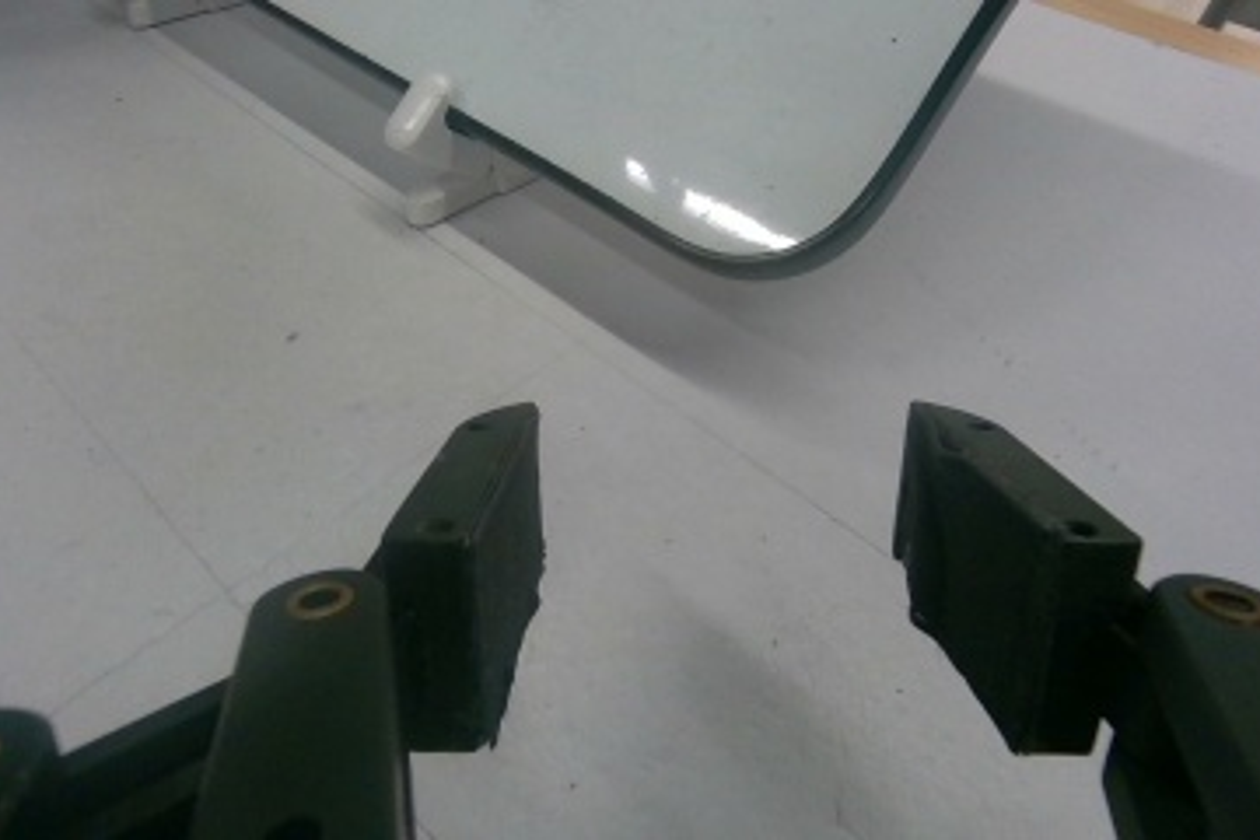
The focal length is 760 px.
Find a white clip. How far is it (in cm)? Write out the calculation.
Location: (477, 169)
Opposite edges: (419, 83), (473, 204)
Size in pixels = √((473 - 419)² + (204 - 83)²) = 133 px
True size ≈ 3.6 cm
Distance = focal length × true size / size in pixels = 760 × 3.6 / 133 = 20.6 cm
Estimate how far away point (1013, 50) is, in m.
0.311
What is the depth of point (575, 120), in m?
0.182
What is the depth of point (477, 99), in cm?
19.3
